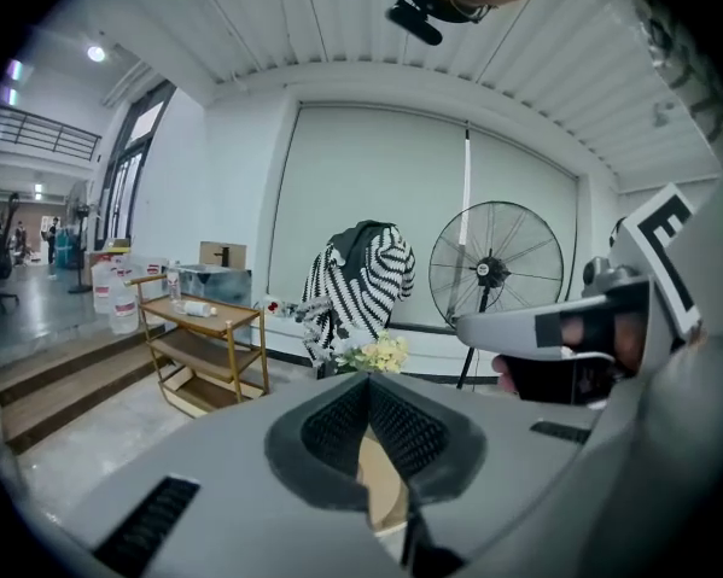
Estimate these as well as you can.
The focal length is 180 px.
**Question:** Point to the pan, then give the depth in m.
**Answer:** No pan in this image

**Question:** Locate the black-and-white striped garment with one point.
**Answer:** column 366, row 279

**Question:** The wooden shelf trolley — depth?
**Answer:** Roughly 0.73 m

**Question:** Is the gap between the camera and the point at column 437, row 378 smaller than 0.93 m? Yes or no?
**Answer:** No

